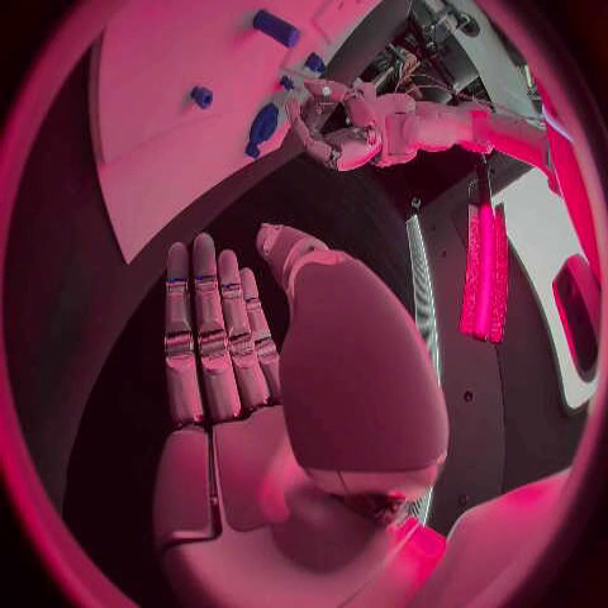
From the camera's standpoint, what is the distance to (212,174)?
0.691 ft

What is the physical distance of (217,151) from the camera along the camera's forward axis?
182 millimetres

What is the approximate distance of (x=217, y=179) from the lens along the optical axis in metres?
0.233

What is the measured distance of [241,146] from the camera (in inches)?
8.81

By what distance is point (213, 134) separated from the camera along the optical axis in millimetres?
150

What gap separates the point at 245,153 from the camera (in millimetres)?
252

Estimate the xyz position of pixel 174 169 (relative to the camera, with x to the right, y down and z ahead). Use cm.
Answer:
(-13.7, -11.7, 13.3)

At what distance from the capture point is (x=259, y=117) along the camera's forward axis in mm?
196

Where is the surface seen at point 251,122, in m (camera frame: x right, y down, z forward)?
(-0.072, -0.218, 0.194)

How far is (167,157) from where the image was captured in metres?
0.114

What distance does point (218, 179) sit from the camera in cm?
23.8
